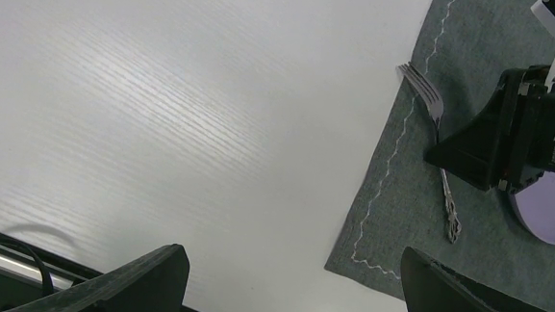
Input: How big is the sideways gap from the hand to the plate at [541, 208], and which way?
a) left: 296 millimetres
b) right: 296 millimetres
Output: b) right: 296 millimetres
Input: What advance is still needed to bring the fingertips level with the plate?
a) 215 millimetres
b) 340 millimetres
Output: a) 215 millimetres
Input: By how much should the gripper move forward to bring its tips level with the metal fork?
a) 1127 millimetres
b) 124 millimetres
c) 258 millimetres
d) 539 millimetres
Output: c) 258 millimetres
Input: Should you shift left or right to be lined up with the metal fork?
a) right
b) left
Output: a) right
